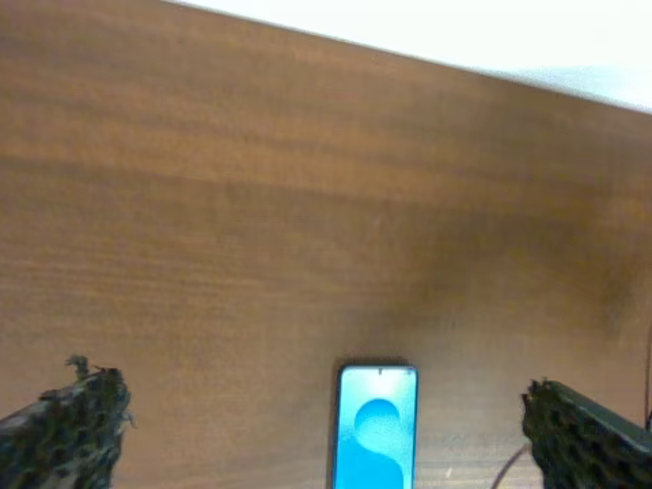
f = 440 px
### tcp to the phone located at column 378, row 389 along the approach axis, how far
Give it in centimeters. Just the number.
22.5

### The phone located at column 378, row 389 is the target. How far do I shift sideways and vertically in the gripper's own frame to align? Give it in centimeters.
3.9 right / 21.6 down

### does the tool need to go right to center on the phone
Yes.

